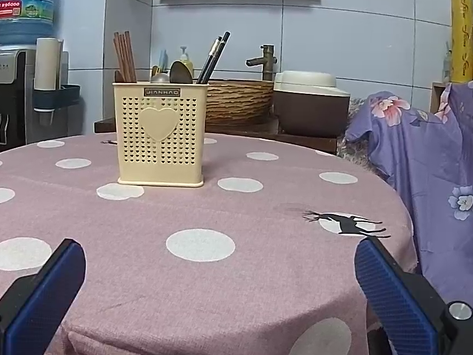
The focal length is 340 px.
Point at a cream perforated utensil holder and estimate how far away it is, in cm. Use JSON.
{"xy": [161, 134], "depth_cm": 48.9}
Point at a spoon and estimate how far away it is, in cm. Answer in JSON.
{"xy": [180, 72], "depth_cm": 51.6}
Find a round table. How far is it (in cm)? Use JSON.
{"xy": [86, 207], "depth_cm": 41.0}
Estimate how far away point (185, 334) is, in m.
0.20
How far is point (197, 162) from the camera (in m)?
0.50
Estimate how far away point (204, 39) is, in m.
1.43
